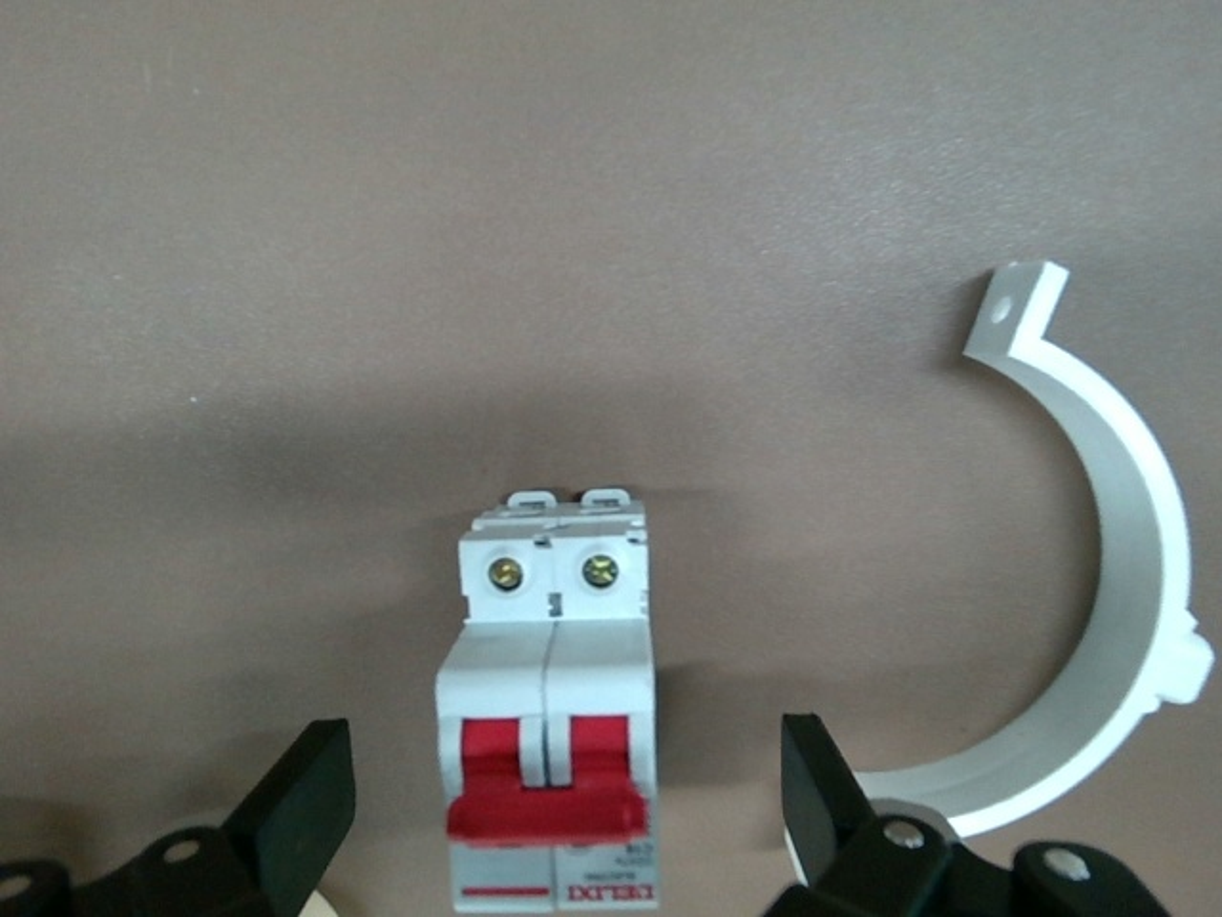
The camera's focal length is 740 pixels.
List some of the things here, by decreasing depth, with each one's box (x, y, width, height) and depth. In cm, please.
1. white plastic pipe clamp: [857, 262, 357, 575], 16.5 cm
2. white circuit breaker: [435, 489, 224, 424], 11.9 cm

